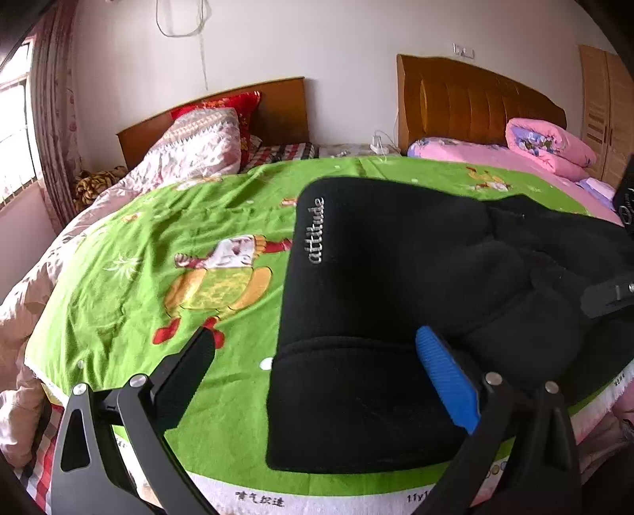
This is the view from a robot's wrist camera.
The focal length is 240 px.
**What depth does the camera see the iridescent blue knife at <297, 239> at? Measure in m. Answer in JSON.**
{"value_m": null}

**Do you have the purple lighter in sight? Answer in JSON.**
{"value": false}

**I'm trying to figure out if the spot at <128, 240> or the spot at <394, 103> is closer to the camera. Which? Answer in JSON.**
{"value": "spot at <128, 240>"}

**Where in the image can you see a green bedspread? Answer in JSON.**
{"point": [159, 238]}

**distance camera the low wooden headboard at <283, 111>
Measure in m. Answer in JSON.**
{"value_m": 1.344}

